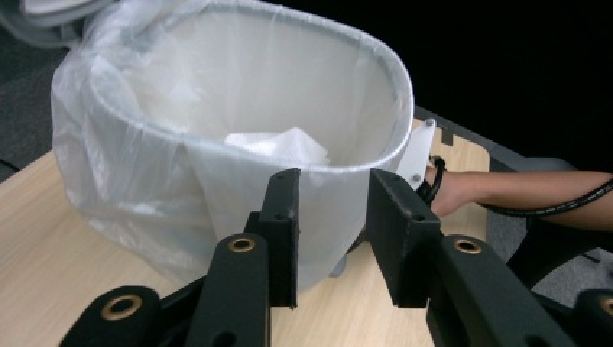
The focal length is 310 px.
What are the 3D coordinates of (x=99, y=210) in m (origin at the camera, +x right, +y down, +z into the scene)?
(-0.124, 0.022, 0.186)

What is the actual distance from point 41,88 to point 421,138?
5.804 feet

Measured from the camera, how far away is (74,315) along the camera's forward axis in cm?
31.0

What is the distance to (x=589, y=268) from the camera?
1302mm

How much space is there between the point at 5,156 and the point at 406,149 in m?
1.52

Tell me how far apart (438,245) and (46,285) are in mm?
403

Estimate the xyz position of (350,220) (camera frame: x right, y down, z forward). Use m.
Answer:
(0.028, 0.030, 0.199)

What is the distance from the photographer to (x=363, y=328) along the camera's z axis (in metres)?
0.35

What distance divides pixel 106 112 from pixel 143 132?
0.03 metres

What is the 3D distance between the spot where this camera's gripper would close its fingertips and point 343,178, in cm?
5.5

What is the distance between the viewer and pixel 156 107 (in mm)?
243

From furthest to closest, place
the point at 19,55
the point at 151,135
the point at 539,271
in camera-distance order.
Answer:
the point at 19,55 → the point at 539,271 → the point at 151,135

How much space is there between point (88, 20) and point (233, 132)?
16.2 cm

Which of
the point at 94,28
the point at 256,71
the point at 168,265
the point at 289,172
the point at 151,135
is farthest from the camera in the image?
the point at 256,71

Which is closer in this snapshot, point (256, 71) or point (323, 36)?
point (323, 36)

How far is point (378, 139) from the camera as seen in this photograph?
0.25m

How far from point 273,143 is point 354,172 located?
16.3cm

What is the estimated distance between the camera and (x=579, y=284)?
124.3cm

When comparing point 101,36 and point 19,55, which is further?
point 19,55

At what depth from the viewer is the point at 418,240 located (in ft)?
0.25

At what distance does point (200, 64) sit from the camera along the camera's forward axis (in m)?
0.29

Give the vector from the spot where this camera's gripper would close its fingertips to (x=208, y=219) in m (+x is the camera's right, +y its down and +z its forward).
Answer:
(-0.069, 0.020, 0.078)

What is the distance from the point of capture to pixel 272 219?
76 mm

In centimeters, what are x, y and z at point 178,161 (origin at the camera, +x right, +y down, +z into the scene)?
(-6.7, -0.7, 16.3)

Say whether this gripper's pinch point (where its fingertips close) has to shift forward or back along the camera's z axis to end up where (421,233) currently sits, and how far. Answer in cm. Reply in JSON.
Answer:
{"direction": "back", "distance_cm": 3.9}

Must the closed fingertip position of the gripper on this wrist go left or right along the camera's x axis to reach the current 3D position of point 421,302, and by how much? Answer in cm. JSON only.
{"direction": "right", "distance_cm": 2.0}

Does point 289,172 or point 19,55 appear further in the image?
point 19,55
